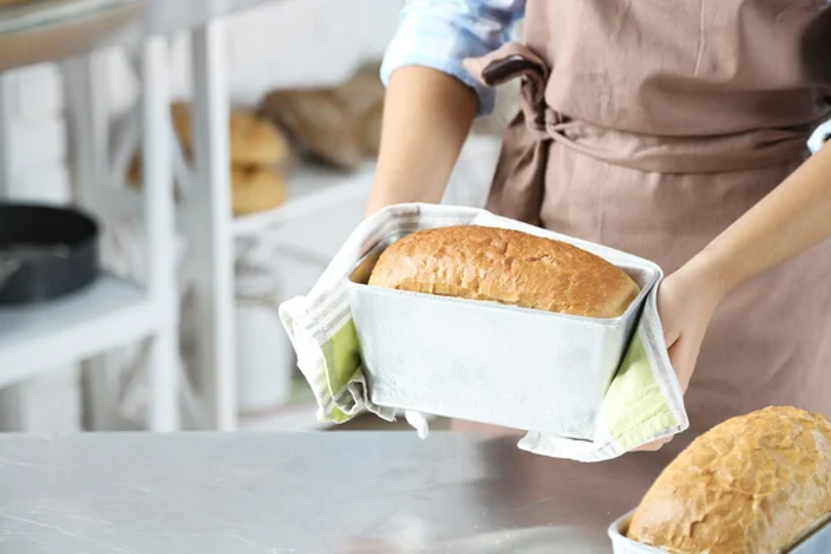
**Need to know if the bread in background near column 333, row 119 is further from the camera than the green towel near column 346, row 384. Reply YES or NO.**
YES

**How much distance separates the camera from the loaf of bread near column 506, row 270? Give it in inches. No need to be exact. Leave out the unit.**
67

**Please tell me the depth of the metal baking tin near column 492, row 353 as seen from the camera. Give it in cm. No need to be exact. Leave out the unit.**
167

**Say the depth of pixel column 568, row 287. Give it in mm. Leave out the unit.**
1680

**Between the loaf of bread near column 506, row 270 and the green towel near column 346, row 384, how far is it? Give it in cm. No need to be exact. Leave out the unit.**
18

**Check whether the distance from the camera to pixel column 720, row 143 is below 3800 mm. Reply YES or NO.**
YES

